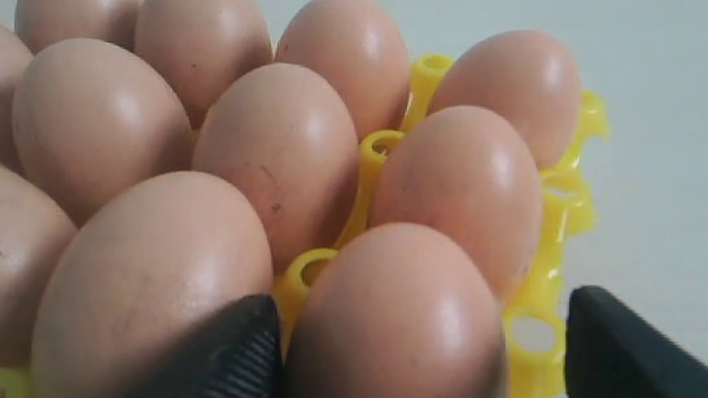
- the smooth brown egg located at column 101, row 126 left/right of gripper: Left.
